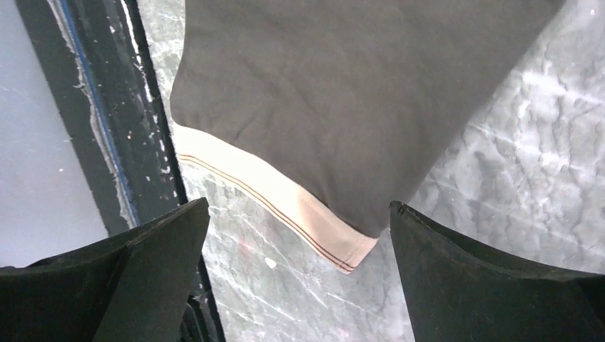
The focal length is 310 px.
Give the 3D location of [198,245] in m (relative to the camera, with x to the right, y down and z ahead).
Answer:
(-0.050, 0.034, 0.140)

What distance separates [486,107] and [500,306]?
0.370 feet

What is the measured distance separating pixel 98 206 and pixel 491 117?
1.146 feet

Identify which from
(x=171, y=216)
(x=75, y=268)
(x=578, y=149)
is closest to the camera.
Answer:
(x=75, y=268)

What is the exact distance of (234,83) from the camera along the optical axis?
19.8 centimetres

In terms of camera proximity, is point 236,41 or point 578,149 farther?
point 236,41

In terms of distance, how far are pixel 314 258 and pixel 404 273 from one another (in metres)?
0.11

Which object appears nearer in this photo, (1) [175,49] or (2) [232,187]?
(1) [175,49]

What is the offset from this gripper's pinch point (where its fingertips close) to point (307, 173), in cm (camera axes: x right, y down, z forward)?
(0.6, -1.6, 5.3)

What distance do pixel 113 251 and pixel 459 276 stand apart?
0.304ft

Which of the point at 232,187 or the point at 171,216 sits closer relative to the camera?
the point at 171,216

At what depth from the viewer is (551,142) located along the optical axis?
0.14 meters

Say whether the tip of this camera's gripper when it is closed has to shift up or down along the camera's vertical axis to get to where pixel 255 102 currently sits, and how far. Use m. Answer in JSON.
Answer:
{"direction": "up", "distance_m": 0.061}

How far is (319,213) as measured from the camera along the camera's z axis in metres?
0.21

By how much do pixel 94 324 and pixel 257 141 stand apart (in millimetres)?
148

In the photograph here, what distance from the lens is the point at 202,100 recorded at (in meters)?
0.21

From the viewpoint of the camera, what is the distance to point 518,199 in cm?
15.8

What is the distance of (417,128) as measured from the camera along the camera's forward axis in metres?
0.16

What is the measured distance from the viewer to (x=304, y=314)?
0.26 meters

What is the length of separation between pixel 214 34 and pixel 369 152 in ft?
0.39

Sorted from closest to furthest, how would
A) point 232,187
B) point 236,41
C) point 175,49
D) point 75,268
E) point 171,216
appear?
point 75,268
point 171,216
point 236,41
point 175,49
point 232,187

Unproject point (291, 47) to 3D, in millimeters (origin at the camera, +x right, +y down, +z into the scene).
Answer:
(-9, -69, 175)

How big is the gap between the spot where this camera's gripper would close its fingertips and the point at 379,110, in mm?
71

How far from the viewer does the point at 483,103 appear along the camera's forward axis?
147 millimetres

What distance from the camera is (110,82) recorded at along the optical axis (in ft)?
0.79

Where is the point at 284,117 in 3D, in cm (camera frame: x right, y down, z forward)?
(-1.5, -3.3, 19.3)

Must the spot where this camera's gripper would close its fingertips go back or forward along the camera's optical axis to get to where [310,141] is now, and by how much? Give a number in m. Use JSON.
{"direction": "forward", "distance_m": 0.043}
